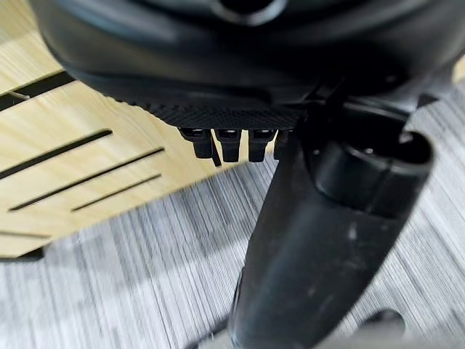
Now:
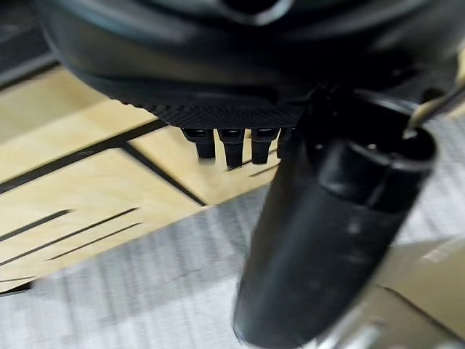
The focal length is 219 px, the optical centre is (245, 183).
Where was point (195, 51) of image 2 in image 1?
on the gripper
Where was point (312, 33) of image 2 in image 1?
on the gripper
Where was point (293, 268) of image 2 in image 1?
on the gripper
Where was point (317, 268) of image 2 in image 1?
on the gripper
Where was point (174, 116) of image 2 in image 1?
on the gripper
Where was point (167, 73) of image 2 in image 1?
on the gripper
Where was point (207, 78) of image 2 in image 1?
on the gripper
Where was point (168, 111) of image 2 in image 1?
on the gripper
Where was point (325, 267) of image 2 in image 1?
on the gripper
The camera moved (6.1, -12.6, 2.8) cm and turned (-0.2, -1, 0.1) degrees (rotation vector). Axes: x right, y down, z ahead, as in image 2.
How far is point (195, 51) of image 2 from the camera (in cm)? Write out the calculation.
In image 1: it moves with the camera, so can't triangulate
Depth ≈ 4.6 cm
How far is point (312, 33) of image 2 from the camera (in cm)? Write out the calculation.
In image 1: it moves with the camera, so can't triangulate
Depth ≈ 4.2 cm
